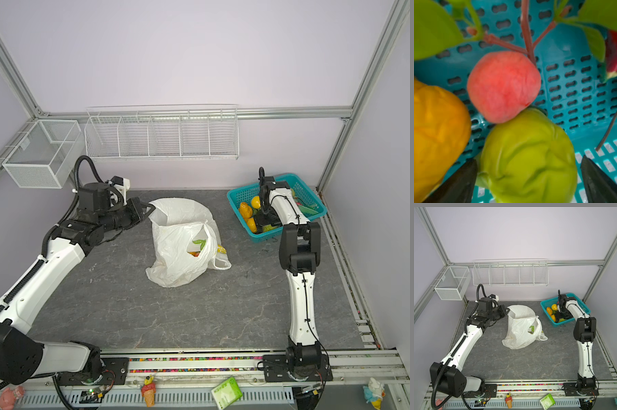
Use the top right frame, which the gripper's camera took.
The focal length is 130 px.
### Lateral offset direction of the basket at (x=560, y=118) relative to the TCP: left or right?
right

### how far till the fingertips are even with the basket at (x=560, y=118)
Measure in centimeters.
approximately 3.8 cm

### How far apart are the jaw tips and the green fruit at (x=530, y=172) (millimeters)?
approximately 24 mm

